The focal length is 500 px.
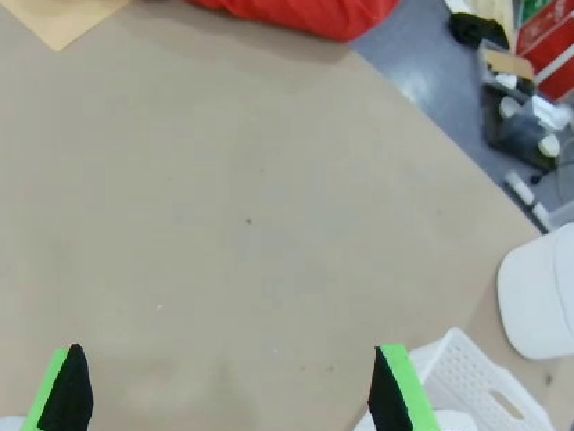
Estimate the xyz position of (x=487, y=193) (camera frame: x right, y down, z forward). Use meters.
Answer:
(0.238, -0.026, 0.563)

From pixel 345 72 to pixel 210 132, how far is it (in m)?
0.18

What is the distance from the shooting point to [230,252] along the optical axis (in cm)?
44.2

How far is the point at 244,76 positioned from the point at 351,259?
216mm

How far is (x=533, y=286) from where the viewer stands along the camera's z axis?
0.46m

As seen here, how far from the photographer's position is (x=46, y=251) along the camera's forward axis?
391mm

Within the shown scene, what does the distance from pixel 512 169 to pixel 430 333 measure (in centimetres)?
157.1

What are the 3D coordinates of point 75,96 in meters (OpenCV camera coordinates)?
(-0.201, -0.116, 0.444)

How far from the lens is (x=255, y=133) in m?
0.49

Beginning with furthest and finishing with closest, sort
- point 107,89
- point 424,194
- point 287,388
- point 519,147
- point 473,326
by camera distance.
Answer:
point 519,147
point 424,194
point 473,326
point 107,89
point 287,388

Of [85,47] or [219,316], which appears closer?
[219,316]

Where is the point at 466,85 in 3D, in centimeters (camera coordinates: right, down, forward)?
(72.9, -51.9, 189.5)

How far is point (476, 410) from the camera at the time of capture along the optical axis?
0.46 m

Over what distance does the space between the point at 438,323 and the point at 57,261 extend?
367 mm

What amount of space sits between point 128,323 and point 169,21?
12.58 inches

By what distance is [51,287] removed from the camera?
383mm

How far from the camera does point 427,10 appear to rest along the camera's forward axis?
77.80 inches

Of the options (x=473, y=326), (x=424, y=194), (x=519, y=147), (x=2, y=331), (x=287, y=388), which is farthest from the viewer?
(x=519, y=147)

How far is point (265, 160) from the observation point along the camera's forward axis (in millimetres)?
484

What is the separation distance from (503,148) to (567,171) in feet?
1.37

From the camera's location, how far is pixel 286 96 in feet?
1.70

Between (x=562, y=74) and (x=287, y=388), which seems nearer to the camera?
(x=287, y=388)

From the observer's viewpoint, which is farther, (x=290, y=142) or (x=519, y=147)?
(x=519, y=147)
